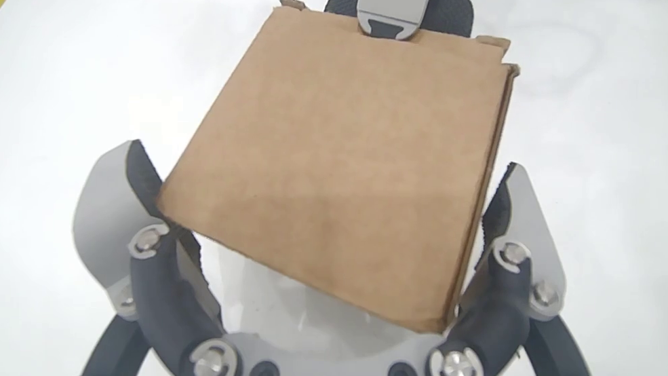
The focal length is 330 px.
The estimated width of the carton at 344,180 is 0.08 metres.
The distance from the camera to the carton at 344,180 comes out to 0.09 metres.
